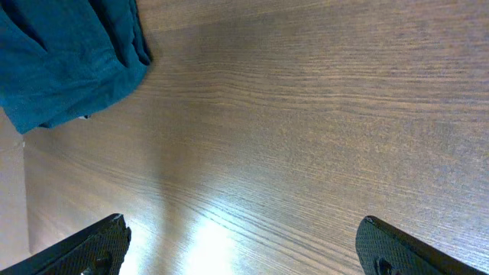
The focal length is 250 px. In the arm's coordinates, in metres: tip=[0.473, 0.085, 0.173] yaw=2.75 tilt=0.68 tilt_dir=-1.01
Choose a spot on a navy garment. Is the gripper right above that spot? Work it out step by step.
Navy garment: at (69, 62)
Spot straight below the gripper: (343, 164)
Offset right in the image ~ -0.410 m
Offset up in the image ~ 0.137 m
Image right, in the arm's axes = (cos(yaw), sin(yaw)) = (cos(2.75), sin(2.75)) = (-0.924, 0.382)
Image up, in the arm's axes = (-sin(yaw), cos(yaw)) = (-0.382, -0.924)
Move = offset right * image right + offset up * image up = -0.410 * (-0.924, 0.382) + 0.137 * (-0.382, -0.924) = (0.327, -0.283) m
Goal = tip + move = (0.473, 0.085) + (0.327, -0.283) = (0.800, -0.198) m
Distance to move = sqrt(0.327**2 + (-0.283)**2) = 0.432 m
Lined up (within 0.02 m)? 0.432 >= 0.02, so no
